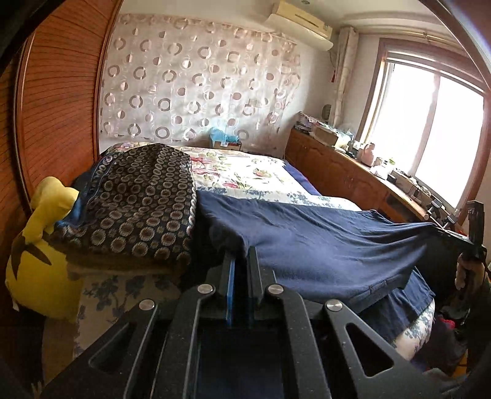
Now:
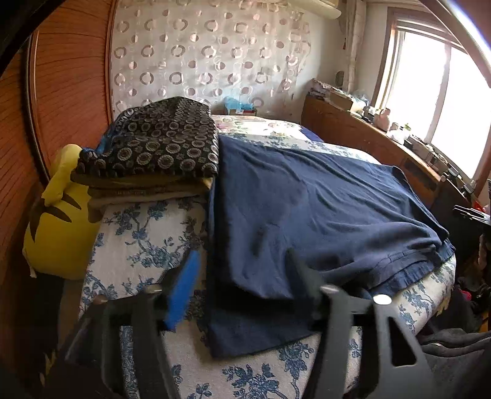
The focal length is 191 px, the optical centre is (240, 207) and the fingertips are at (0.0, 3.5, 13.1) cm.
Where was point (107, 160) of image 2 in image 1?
[82, 241]
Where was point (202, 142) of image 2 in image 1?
[177, 224]
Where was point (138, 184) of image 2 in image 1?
[114, 262]
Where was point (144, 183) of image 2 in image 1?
[120, 261]
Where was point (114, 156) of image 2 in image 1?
[88, 237]
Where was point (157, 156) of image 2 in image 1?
[131, 244]
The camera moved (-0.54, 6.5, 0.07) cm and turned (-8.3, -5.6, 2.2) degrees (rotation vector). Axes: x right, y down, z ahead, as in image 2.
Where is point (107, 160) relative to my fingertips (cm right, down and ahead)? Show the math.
In image 1: (82, 241)
Lens distortion: too large to triangulate
Depth ≈ 15.4 cm
Right of the camera ≈ -13.4 cm
Down from the camera ≈ -4.8 cm
Offset = (right, down, depth) - fingertips = (-13.4, -4.8, 15.4) - (0.0, 3.5, 13.1) = (-13.4, -8.3, 2.3) cm
Between the fingers? no
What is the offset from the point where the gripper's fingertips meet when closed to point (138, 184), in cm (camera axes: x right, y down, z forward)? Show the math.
In image 1: (114, 262)
Lens distortion: too large to triangulate
Depth ≈ 18.3 cm
Right of the camera ≈ -11.0 cm
Down from the camera ≈ -2.5 cm
Offset = (right, down, depth) - fingertips = (-11.0, -2.5, 18.3) - (0.0, 3.5, 13.1) = (-11.0, -6.0, 5.2) cm
Between the fingers? no
